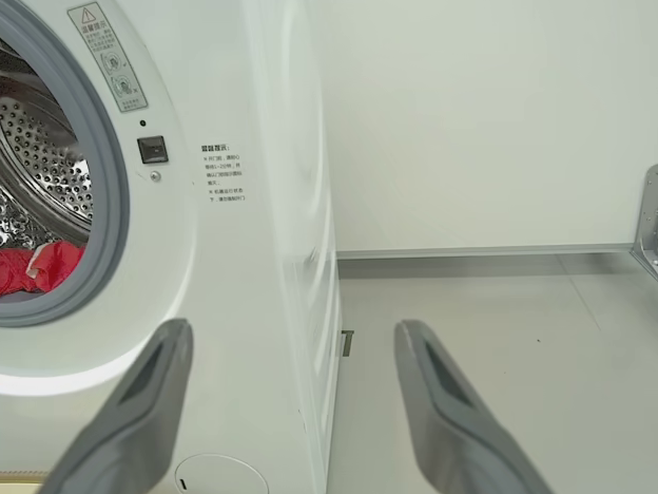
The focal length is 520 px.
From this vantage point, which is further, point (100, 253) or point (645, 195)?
point (645, 195)

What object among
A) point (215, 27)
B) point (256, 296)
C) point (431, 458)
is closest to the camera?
point (431, 458)

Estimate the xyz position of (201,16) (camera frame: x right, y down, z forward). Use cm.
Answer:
(-8.2, -14.9, 34.1)

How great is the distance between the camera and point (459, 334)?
3.021 feet

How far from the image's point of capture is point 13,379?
1.667ft

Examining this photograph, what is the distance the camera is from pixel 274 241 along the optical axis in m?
0.411

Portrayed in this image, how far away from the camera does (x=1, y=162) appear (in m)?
0.665

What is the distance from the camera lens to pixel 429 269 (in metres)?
1.131

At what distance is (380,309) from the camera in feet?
3.286

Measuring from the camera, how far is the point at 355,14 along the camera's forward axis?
871 mm

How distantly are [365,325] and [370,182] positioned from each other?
10.66 inches

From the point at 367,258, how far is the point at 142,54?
775 millimetres

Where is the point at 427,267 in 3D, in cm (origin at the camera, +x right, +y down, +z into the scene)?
(20.8, 4.6, 113.9)

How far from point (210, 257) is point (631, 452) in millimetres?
601

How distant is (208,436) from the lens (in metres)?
0.510

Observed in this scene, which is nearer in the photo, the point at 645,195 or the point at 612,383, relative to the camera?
the point at 612,383

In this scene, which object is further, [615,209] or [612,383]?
[615,209]

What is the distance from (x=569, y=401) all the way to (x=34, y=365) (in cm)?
70.7

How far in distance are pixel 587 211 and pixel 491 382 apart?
1.325ft

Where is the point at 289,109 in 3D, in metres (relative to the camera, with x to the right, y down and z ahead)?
(-0.036, -0.122, 0.475)

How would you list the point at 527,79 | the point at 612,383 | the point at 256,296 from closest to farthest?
the point at 256,296
the point at 612,383
the point at 527,79

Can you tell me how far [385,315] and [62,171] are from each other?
0.603 metres

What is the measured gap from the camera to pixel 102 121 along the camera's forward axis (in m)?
0.391
